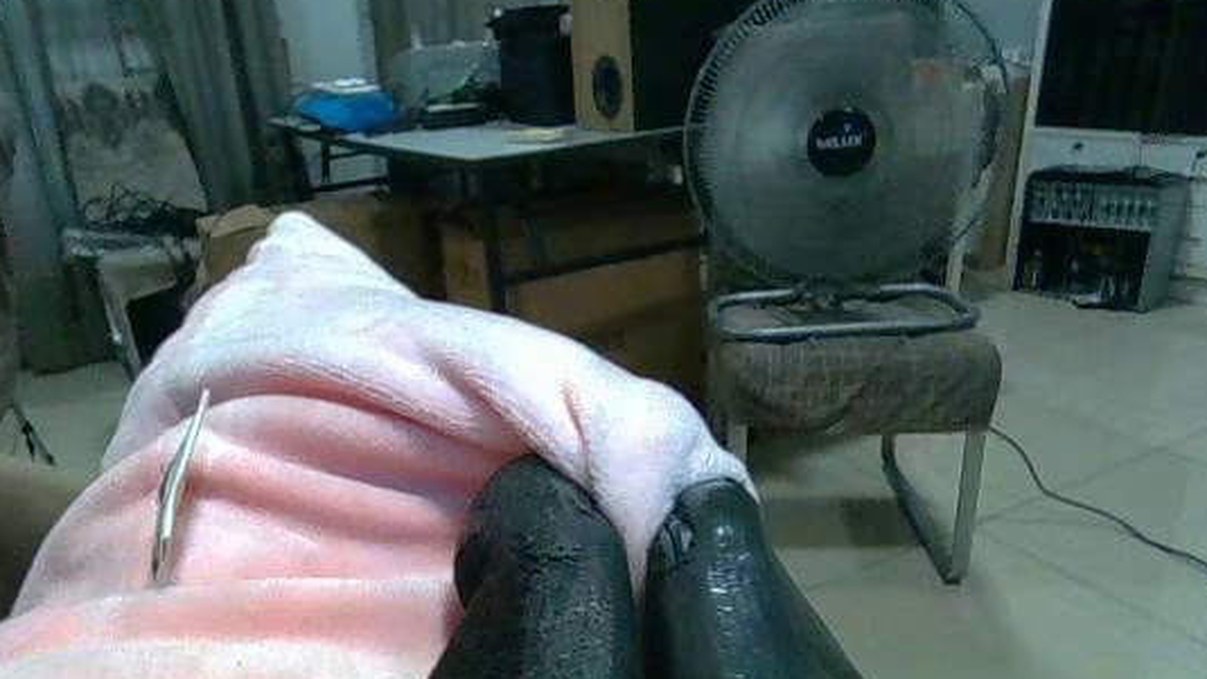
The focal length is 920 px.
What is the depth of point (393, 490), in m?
0.11
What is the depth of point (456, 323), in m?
0.12
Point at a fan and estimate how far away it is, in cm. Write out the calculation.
Location: (847, 131)
Opposite edges: (684, 153), (996, 153)
Apparent size = 996 - 684 = 312 px
Real size ≈ 45.8 cm
Depth = focal length * real size / apparent size = 920 * 45.8 / 312 = 135.1 cm
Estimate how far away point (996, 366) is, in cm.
131.4
